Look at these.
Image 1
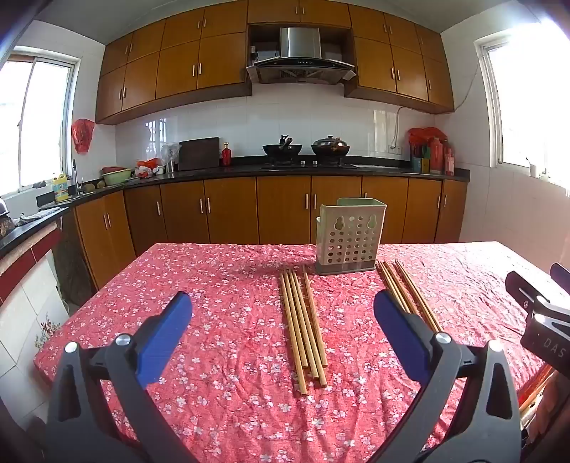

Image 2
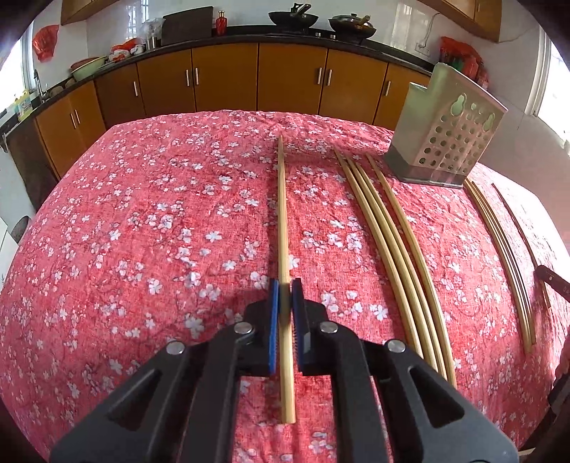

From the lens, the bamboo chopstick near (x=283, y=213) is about 17 cm away.
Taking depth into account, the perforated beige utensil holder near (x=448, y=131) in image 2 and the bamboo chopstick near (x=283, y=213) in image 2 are 20 cm apart.
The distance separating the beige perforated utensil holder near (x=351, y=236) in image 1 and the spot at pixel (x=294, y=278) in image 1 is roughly 14 cm.
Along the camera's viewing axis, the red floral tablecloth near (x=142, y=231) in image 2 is 15 cm out.
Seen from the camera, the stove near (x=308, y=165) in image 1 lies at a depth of 163 cm.
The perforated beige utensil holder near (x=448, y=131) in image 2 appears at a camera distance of 17 cm.
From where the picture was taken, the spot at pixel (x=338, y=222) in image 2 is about 17 cm away.
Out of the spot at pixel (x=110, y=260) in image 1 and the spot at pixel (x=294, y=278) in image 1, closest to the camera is the spot at pixel (x=294, y=278) in image 1.
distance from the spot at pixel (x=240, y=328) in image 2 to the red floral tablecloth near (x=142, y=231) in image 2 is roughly 13 cm
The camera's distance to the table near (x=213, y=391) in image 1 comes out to 19 cm.
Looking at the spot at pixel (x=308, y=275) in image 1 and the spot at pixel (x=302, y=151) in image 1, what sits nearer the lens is the spot at pixel (x=308, y=275) in image 1.
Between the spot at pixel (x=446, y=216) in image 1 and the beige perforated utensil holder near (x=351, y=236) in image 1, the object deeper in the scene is the spot at pixel (x=446, y=216) in image 1.
